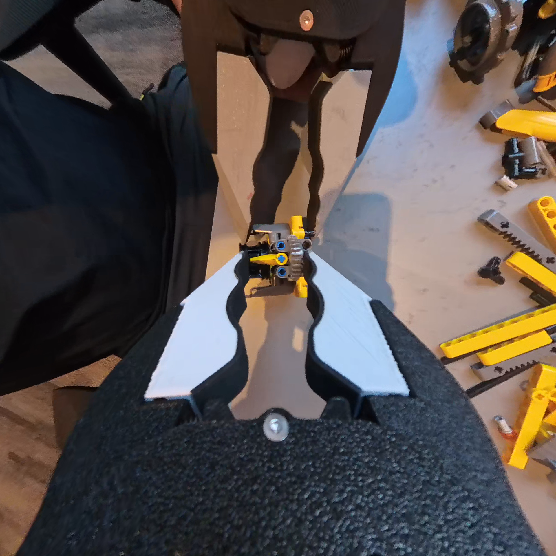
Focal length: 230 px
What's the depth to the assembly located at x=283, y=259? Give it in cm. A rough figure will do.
approx. 14 cm

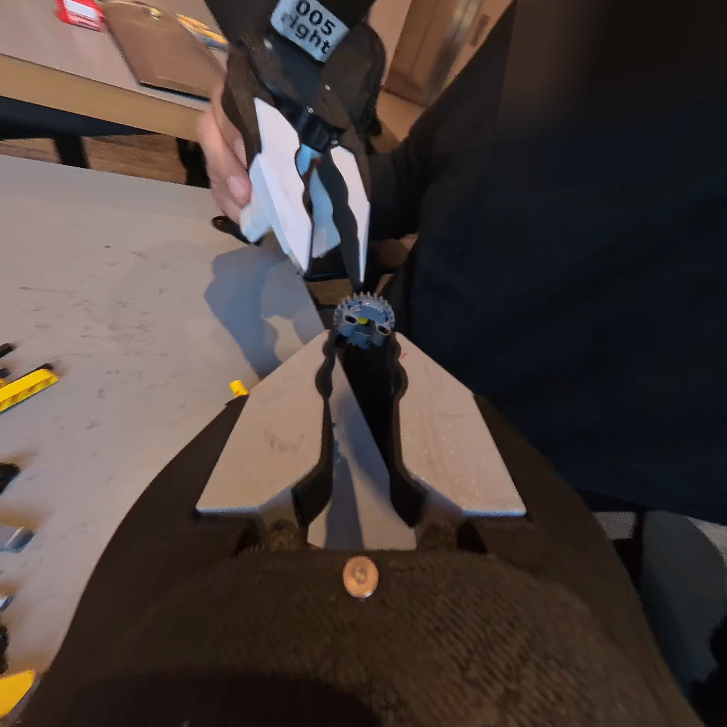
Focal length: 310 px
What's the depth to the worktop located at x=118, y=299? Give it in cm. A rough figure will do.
approx. 24 cm

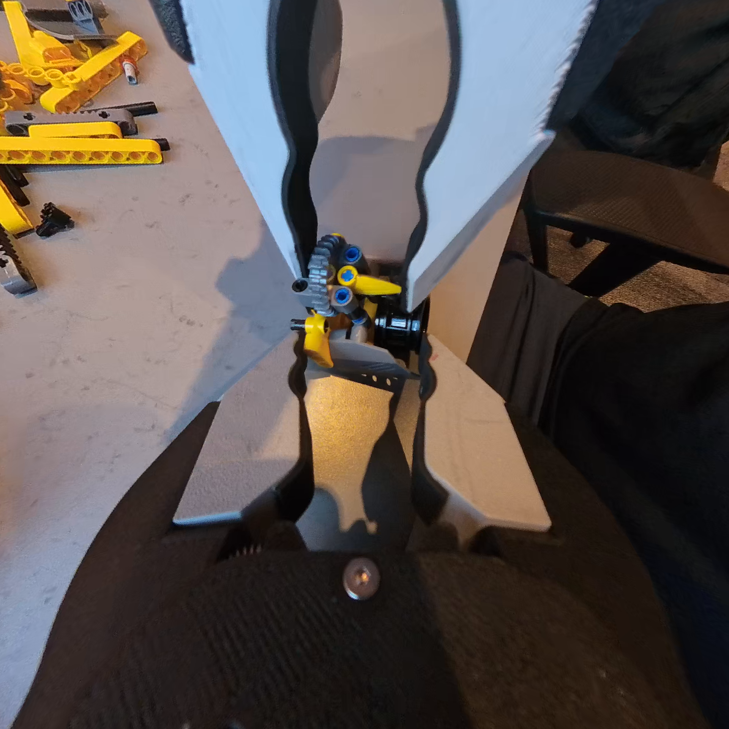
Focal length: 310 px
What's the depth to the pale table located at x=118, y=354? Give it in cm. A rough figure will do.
approx. 14 cm

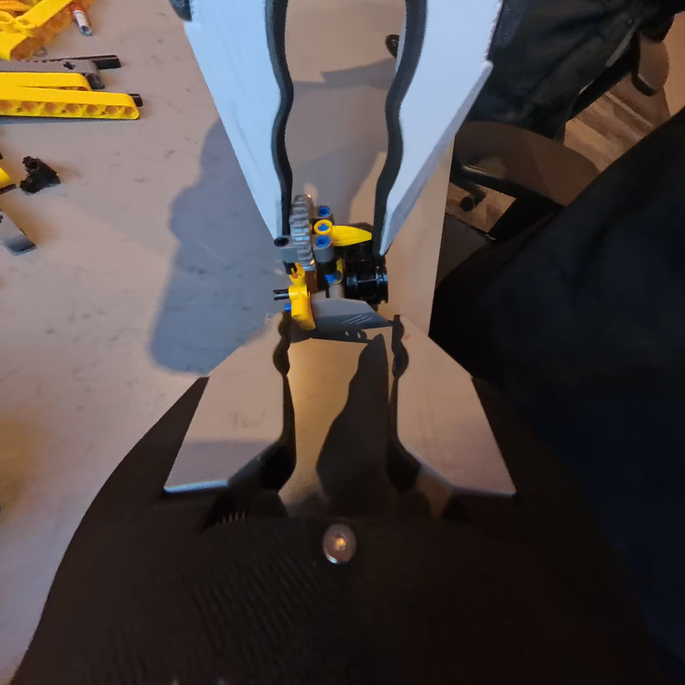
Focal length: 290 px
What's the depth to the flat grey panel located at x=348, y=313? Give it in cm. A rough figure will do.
approx. 14 cm

